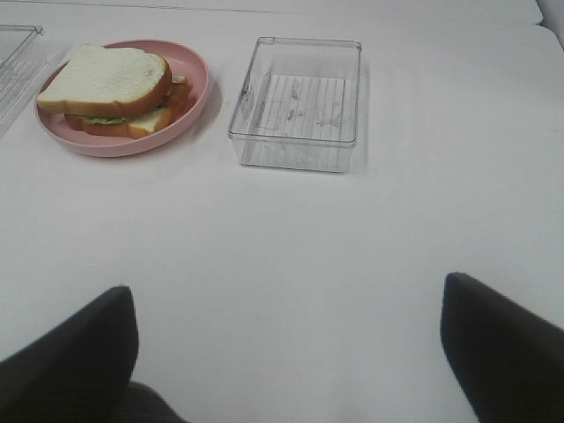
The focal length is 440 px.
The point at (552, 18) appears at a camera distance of 0.638 m.
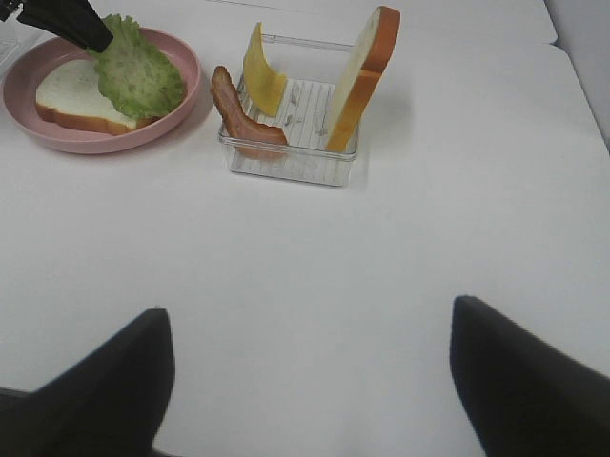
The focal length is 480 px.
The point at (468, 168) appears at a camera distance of 0.500 m.
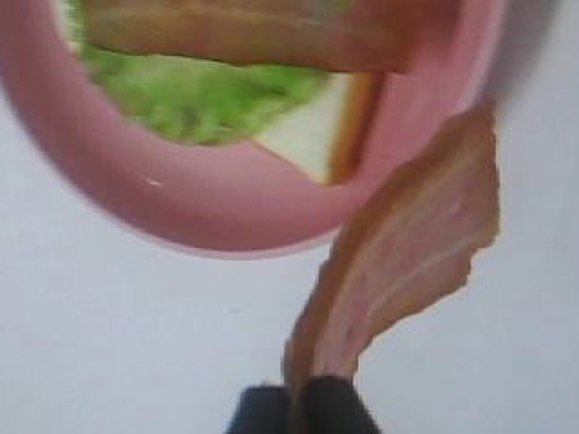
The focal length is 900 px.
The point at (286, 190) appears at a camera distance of 0.318 m.
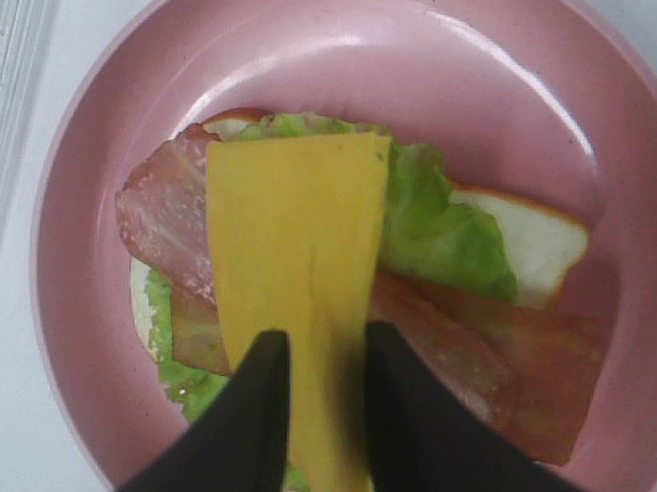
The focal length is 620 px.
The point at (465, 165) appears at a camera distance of 0.198 m.
